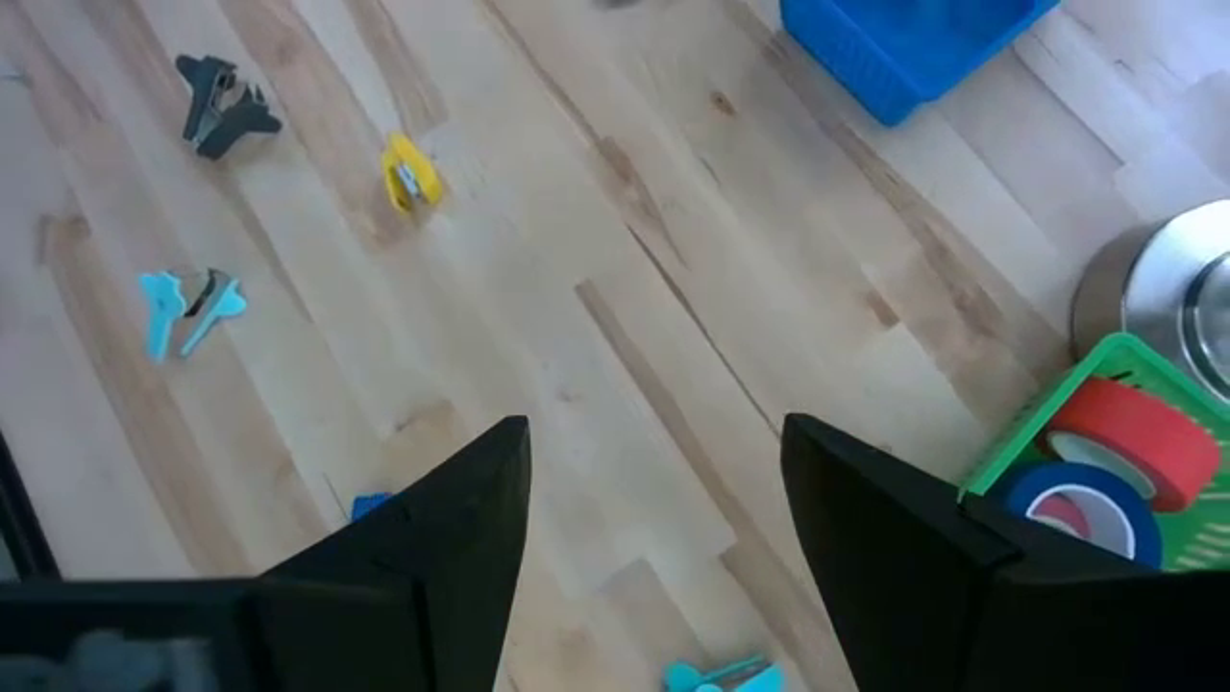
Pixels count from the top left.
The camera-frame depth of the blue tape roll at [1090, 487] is 25.4 cm.
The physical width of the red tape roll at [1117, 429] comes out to 3.4 cm.
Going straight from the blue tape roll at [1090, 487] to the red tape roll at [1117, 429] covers 2.6 cm.
